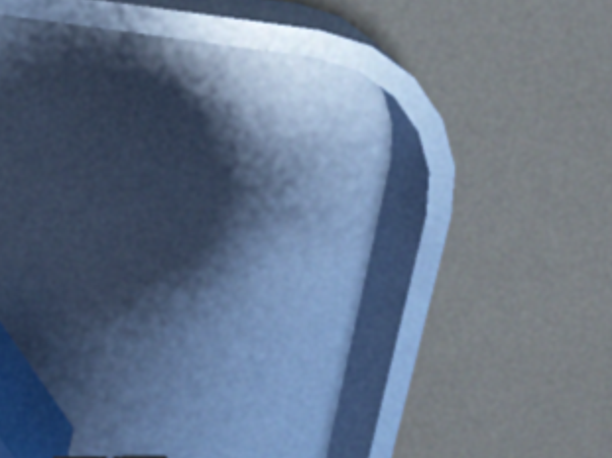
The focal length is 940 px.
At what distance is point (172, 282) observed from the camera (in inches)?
9.15

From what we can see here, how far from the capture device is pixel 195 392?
0.800 feet

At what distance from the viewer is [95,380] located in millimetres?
240

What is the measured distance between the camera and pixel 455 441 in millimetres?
261

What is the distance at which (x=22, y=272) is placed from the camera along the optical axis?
22.7 cm

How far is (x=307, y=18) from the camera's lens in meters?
0.192

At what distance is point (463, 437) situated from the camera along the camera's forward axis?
0.855 feet

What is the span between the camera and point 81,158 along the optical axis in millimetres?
219

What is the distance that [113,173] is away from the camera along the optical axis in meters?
0.221
